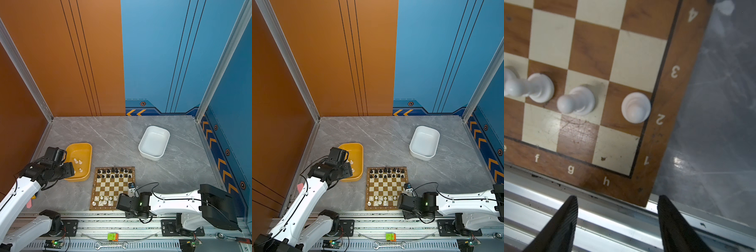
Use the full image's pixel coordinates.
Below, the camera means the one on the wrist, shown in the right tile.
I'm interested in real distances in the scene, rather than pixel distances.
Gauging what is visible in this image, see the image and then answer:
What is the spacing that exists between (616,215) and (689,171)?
2.91 inches

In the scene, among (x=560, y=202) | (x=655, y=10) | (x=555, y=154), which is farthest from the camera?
(x=560, y=202)

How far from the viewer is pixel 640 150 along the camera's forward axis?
92 mm

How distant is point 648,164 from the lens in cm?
9.3

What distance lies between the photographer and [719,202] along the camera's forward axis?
4.33 inches

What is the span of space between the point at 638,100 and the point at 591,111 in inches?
1.19

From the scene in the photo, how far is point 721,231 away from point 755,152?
0.250 ft

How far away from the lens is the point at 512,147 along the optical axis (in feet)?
0.316

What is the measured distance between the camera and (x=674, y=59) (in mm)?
79

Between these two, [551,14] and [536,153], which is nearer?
[551,14]

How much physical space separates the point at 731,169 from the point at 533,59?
0.146 metres

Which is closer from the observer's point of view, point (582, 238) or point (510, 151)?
point (510, 151)

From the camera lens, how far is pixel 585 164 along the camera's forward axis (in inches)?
3.80

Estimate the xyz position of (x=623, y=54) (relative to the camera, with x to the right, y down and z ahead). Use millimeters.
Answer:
(-4, -38, 79)

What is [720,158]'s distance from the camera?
103 mm

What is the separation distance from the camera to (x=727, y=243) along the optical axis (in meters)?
0.134

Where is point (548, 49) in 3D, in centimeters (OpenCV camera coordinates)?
(-4.9, -4.3, 8.0)
